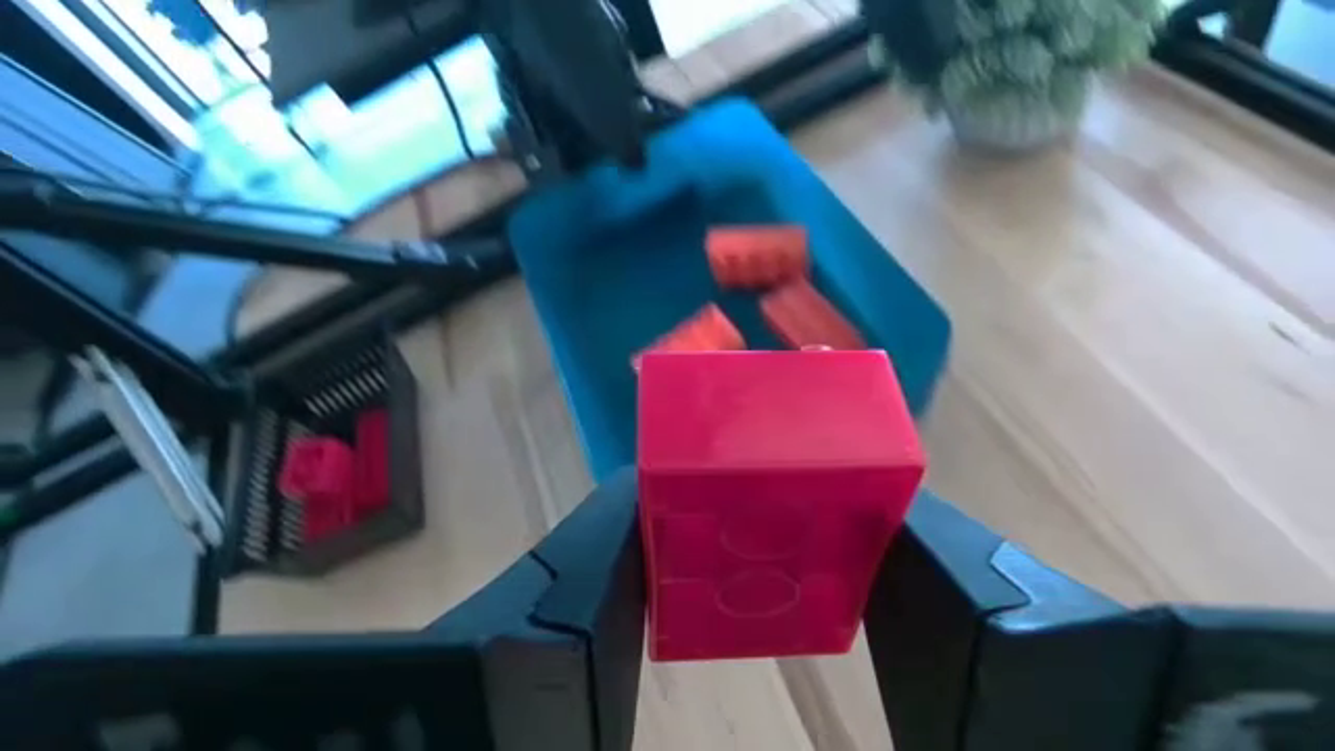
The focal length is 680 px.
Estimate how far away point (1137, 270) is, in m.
0.382
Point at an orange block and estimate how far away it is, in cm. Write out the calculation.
Position in the image: (758, 251)
Endpoints: (708, 256), (808, 256)
Span in the image = 808 - 708 = 100 px
Actual span ≈ 6.4 cm
Distance = focal length · actual span / span in the image = 680 · 6.4 / 100 = 43.5 cm
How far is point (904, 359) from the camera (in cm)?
37.6
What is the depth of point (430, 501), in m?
0.437
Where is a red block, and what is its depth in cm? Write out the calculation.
Position in the image: (781, 451)
Endpoints: (639, 507), (908, 503)
Span in the image = √((908 - 639)² + (507 - 503)²) = 269 px
Actual span ≈ 3.1 cm
Distance = focal length · actual span / span in the image = 680 · 3.1 / 269 = 7.8 cm
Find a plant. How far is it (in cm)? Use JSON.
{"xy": [1012, 61], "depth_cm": 36.5}
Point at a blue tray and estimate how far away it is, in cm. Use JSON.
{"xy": [610, 228], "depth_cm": 51.1}
